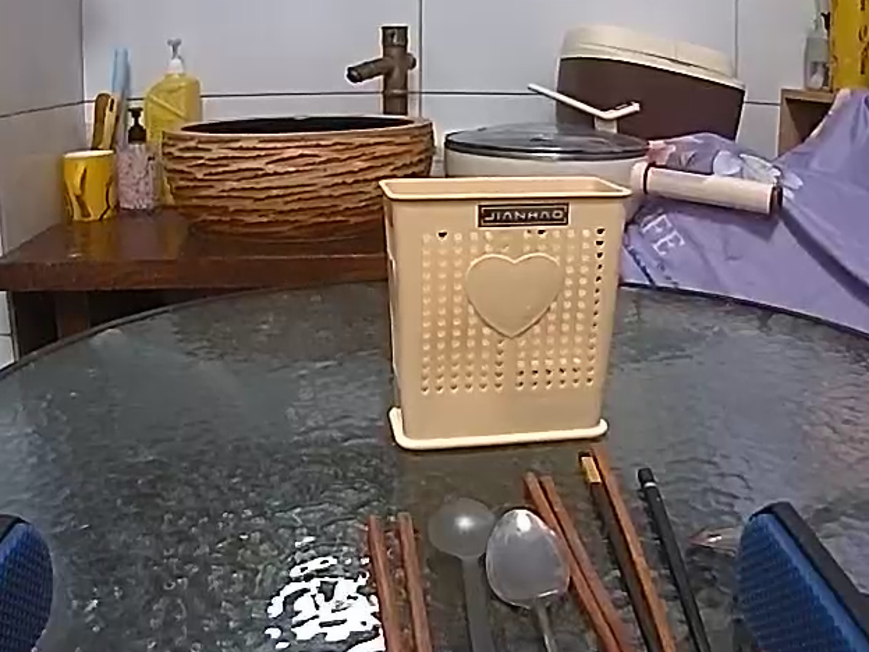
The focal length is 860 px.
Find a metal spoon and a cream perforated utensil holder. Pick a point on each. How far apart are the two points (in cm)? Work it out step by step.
Metal spoon: at (525, 562), depth ~ 36.0 cm
Cream perforated utensil holder: at (503, 266), depth ~ 48.6 cm
Difference across the image ~ 13.1 cm
Depth difference = 48.6 - 36.0 = 12.6 cm
Total distance = sqrt(difference across the image**2 + depth difference**2) = sqrt(13.1**2 + 12.6**2) = 18.2 cm
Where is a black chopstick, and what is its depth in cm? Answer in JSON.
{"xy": [649, 492], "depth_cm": 43.6}
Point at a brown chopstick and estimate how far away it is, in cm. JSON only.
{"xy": [410, 549], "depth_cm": 39.1}
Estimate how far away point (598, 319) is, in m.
0.503
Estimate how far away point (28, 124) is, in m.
1.149
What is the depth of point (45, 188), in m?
1.229
